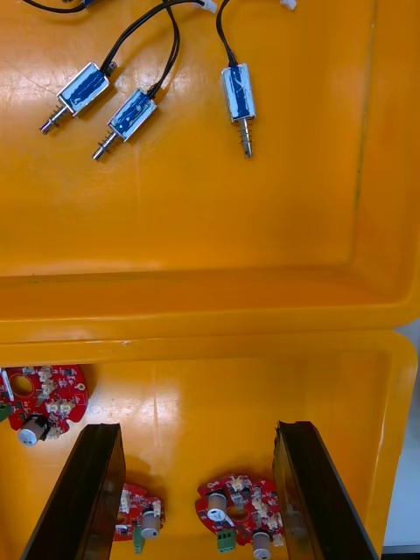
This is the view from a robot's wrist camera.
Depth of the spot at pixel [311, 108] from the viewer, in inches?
about 8.7 in
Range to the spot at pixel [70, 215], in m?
about 0.232 m
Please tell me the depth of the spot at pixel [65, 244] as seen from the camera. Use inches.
about 9.3 in
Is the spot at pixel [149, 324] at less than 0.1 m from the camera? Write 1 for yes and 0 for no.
0
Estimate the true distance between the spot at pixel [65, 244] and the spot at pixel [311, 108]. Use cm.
about 18.6 cm
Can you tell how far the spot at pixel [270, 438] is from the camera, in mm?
about 288 mm
